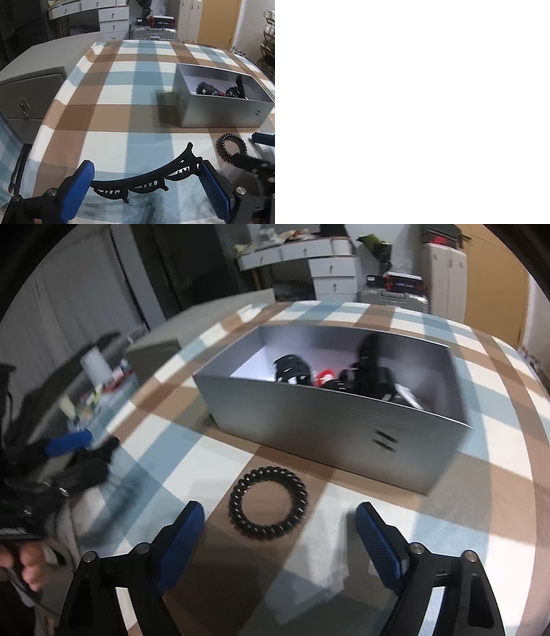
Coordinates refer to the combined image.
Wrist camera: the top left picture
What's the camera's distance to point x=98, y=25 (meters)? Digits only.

1.690

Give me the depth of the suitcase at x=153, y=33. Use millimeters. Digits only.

1286

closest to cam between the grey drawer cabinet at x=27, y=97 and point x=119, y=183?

point x=119, y=183

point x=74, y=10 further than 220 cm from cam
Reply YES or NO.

NO.

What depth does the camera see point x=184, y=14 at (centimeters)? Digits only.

128.0

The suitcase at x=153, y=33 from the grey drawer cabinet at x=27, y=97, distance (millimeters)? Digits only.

1291

